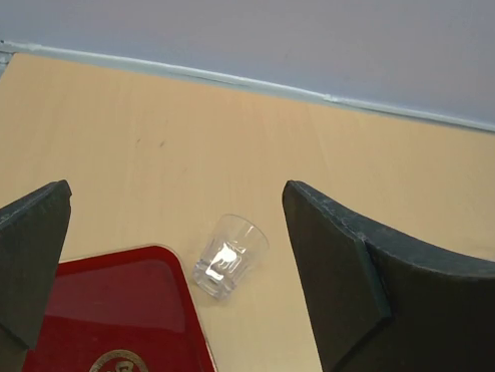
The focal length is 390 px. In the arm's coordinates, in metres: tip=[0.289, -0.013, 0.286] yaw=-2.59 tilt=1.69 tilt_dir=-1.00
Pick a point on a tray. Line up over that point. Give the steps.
Tray: pixel (121, 321)
Spot straight below the gripper: below the picture
Error right in the picture ≈ -0.010 m
Error up in the picture ≈ 0.057 m
Picture right, in the arm's axes = (cos(yaw), sin(yaw)) = (cos(-2.59), sin(-2.59)) = (-0.852, -0.524)
Picture up, in the arm's axes = (-sin(yaw), cos(yaw)) = (0.524, -0.852)
Move = error right × picture right + error up × picture up = -0.010 × (-0.852, -0.524) + 0.057 × (0.524, -0.852) = (0.038, -0.043) m
Target = tip + move = (0.289, -0.013) + (0.038, -0.043) = (0.327, -0.056) m
Distance to move = √(0.038² + (-0.043)²) = 0.057 m
Lined up before moving (within 0.02 m)? 0.057 ≥ 0.02, so no
